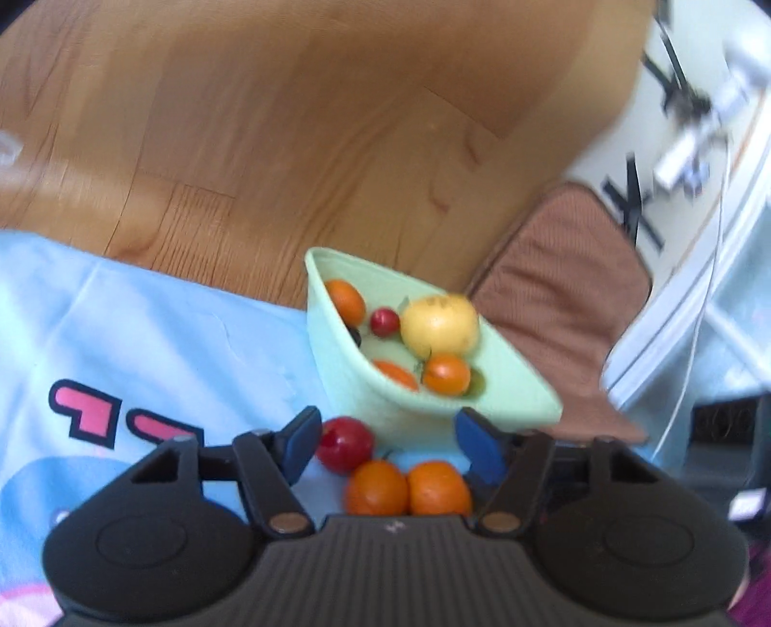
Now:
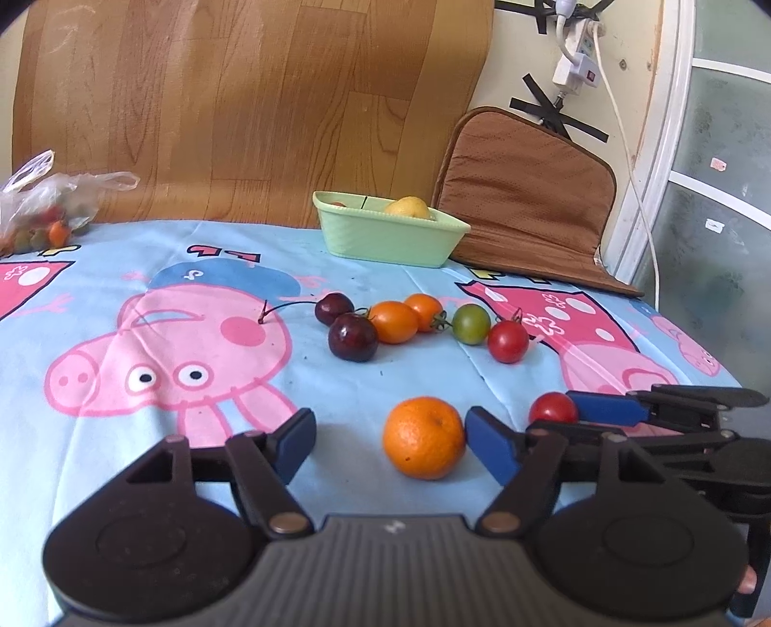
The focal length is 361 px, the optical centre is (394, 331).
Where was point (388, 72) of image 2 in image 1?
[493, 83]
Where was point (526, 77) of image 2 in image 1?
[630, 156]
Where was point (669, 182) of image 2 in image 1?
[702, 313]
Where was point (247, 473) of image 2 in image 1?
on the gripper
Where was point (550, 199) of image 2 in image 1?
[591, 311]
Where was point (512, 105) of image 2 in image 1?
[604, 186]
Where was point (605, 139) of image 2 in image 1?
[660, 248]
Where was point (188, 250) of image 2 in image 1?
[51, 392]
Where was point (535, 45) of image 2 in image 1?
[652, 122]
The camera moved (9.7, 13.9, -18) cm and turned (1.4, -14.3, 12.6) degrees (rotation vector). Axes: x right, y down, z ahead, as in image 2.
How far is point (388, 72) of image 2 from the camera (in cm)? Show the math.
Same point in image 1: (493, 83)
Lens distortion: too large to triangulate
Estimated depth ≈ 39.0 cm
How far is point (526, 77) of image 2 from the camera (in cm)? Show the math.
Same point in image 1: (630, 156)
Lens distortion: too large to triangulate
Estimated depth ≈ 44.2 cm
